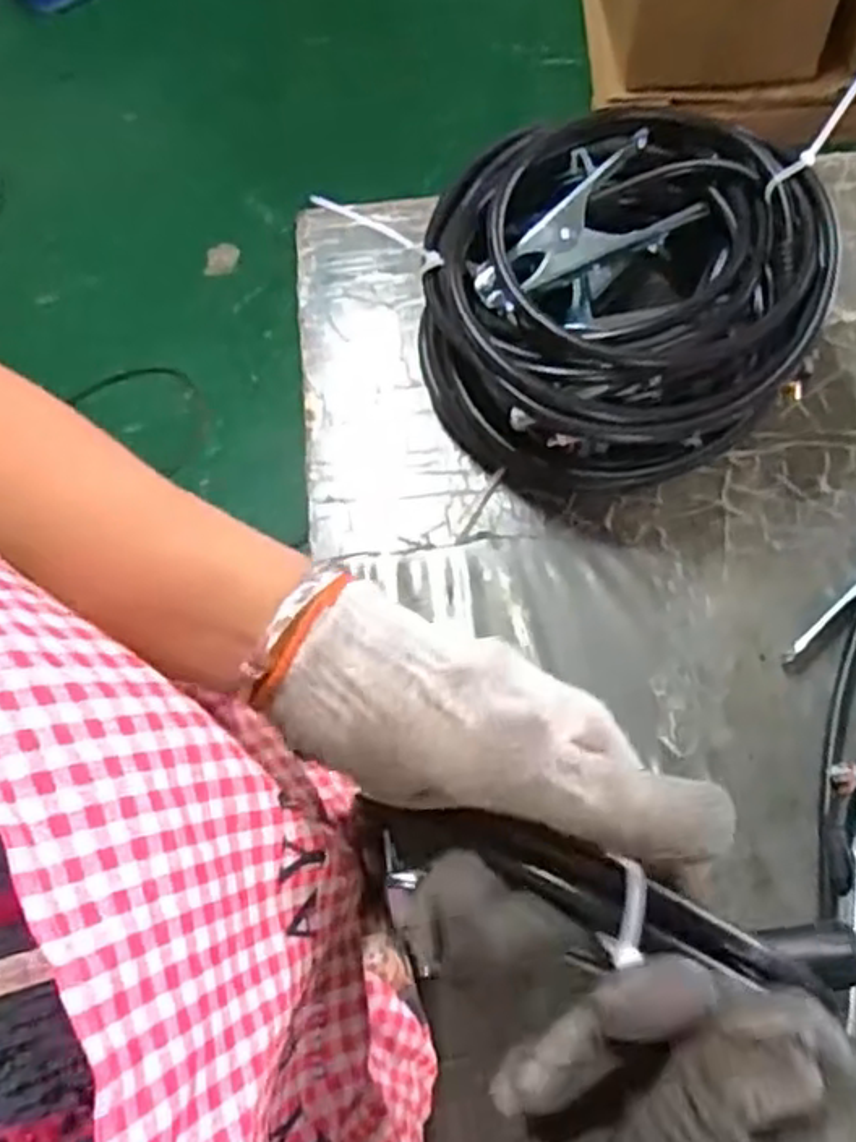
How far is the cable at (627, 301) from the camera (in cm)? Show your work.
Edges: (422, 296), (835, 296)
Actual size ≈ 22.8 cm
Size in pixels = 835 - 422 = 413 px
Focal length ≈ 980 px
Distance = focal length × actual size / size in pixels = 980 × 22.8 / 413 = 54.1 cm
